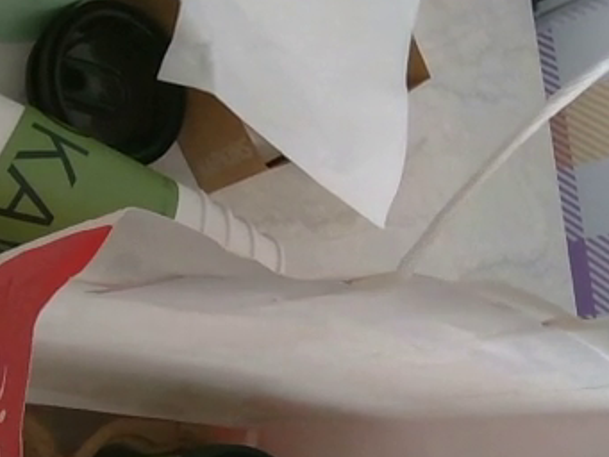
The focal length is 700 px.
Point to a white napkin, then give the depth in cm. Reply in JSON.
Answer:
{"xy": [288, 27], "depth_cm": 46.6}

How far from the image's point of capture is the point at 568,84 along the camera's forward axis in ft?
2.894

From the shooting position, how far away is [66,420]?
0.299 m

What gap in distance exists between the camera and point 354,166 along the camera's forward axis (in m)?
0.458

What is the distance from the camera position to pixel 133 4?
1.323 ft

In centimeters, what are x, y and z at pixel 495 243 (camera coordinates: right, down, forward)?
(17.6, 1.5, 68.2)

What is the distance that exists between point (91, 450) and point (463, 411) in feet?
0.517

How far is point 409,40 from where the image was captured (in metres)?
0.539

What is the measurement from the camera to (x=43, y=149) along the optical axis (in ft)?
0.961

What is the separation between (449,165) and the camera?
65.1 cm

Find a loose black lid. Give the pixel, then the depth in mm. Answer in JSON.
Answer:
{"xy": [104, 81], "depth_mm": 378}

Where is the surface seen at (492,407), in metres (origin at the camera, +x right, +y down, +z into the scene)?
(0.068, 0.066, 0.265)

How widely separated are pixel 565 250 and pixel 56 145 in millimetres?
617

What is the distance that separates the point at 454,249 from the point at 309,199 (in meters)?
0.178

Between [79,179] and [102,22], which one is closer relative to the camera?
[79,179]

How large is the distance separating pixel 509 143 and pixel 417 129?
139 mm

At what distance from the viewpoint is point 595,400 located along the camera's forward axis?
0.244m

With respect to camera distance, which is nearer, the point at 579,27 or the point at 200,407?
the point at 200,407

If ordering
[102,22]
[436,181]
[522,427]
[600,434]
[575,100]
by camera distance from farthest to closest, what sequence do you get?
[575,100], [436,181], [102,22], [522,427], [600,434]

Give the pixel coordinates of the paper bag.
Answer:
(368, 348)
